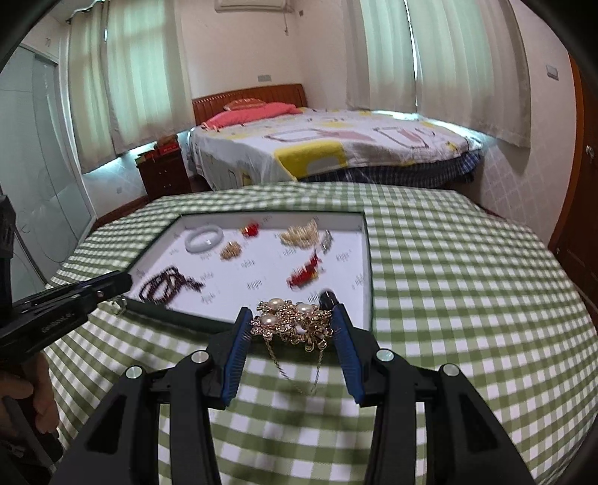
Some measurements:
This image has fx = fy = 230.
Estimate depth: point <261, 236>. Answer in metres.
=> 0.360 m, roughly.
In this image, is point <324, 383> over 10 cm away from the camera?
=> yes
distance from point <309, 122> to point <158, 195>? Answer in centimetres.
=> The distance is about 163.1 cm.
